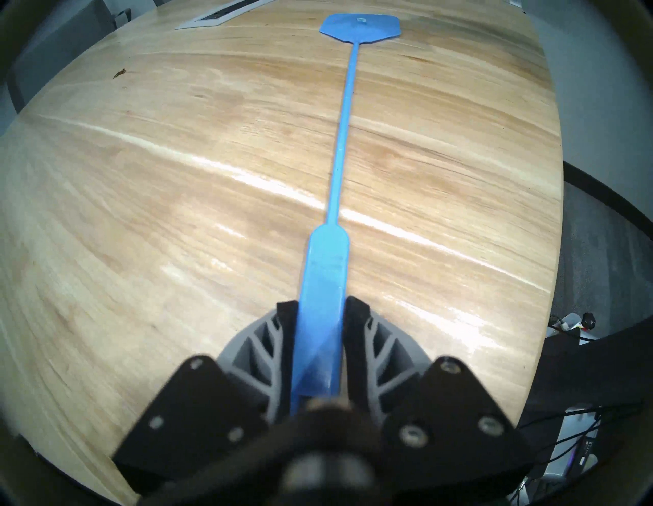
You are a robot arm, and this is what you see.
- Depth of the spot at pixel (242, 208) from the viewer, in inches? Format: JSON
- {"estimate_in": 5.9}
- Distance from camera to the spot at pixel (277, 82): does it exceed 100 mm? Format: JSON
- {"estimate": true}
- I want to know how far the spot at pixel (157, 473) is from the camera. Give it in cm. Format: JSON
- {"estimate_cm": 3.9}
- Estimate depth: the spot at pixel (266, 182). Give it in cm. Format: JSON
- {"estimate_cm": 15.9}
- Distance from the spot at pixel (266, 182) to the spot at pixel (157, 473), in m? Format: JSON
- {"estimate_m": 0.151}
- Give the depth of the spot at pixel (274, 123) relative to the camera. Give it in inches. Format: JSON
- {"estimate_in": 7.4}
